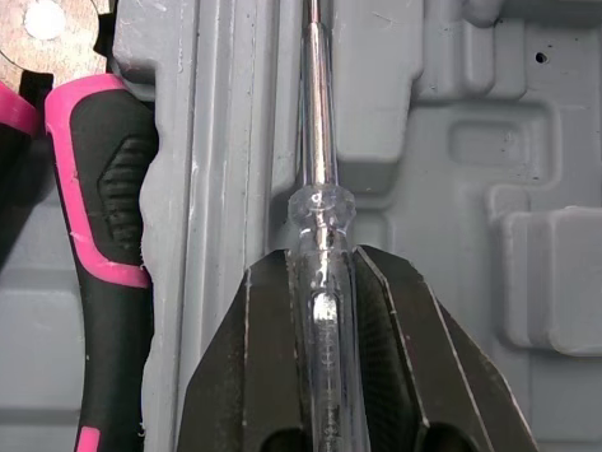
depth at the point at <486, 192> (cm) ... 12.0
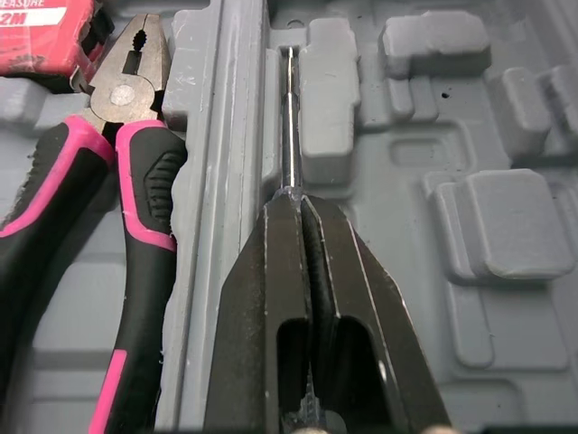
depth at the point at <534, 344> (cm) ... 9.1
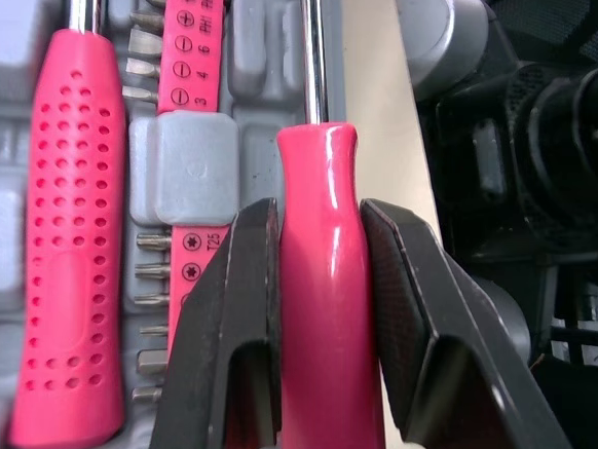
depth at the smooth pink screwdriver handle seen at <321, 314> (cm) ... 7.7
